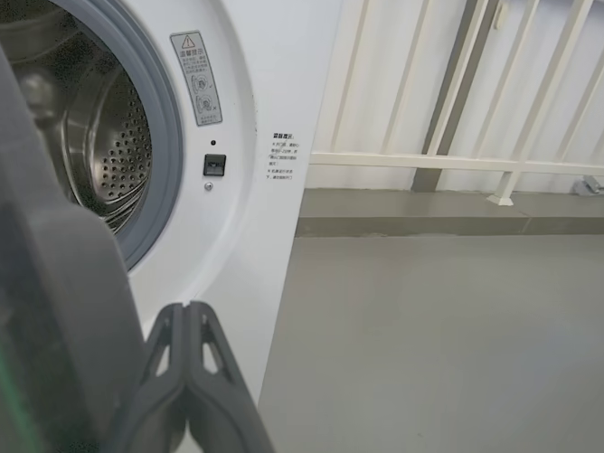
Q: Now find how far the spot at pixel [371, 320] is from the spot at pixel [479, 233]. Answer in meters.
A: 0.718 m
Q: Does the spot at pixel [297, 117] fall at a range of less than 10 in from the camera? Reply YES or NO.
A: NO
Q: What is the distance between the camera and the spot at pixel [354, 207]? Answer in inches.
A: 58.8 in
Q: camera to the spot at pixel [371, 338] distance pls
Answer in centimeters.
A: 98.6 cm
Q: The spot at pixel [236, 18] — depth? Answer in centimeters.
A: 36.4 cm
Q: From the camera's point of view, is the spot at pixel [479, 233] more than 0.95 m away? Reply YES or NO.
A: YES
